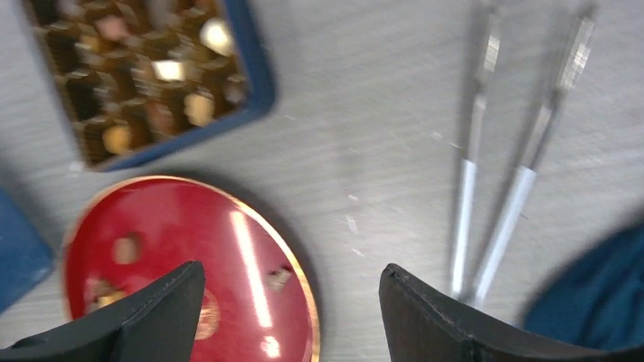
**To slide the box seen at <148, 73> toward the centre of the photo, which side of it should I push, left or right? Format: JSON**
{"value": "left"}

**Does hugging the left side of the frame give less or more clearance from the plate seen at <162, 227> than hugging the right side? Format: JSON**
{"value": "less"}

